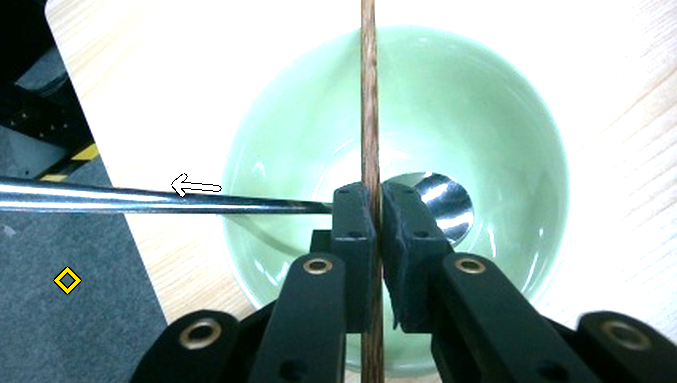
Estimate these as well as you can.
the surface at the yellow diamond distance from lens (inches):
42.8
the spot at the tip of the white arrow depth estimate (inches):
10.0
